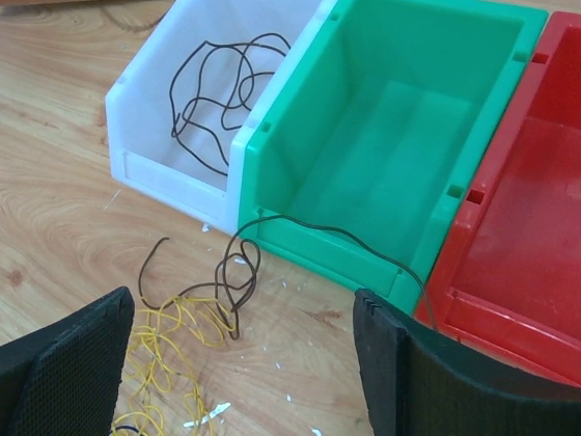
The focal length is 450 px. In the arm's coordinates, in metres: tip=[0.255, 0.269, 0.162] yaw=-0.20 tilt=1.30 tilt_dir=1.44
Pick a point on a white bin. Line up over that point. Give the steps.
White bin: at (154, 166)
Spot straight below the gripper: (314, 369)
Offset right in the picture ~ -0.102 m
Offset up in the picture ~ 0.139 m
Picture right, in the arm's axes = (cos(yaw), sin(yaw)) = (cos(-0.20), sin(-0.20)) = (0.980, -0.199)
Picture up, in the arm's axes = (-sin(yaw), cos(yaw)) = (0.199, 0.980)
Move = offset right * picture right + offset up * picture up = -0.102 * (0.980, -0.199) + 0.139 * (0.199, 0.980) = (-0.072, 0.157) m
Goal = tip + move = (0.255, 0.269) + (-0.072, 0.157) = (0.183, 0.426) m
Distance to move = sqrt((-0.072)**2 + 0.157**2) = 0.173 m
Already lined up (within 0.02 m)? 0.173 >= 0.02, so no
